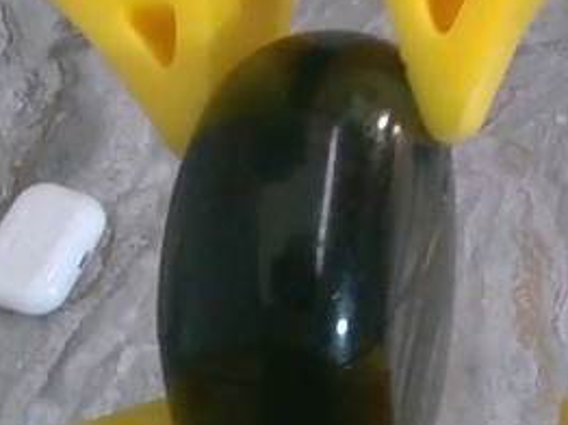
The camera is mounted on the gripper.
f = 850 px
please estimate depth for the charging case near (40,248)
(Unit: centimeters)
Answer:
The depth is 38.3 centimeters.
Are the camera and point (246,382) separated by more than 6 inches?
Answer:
No
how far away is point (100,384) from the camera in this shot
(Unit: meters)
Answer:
0.367 meters from the camera.
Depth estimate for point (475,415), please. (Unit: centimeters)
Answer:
It's roughly 33.4 centimeters from the lens.
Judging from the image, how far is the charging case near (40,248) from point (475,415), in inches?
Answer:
7.8 inches
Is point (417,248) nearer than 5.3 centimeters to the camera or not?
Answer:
No
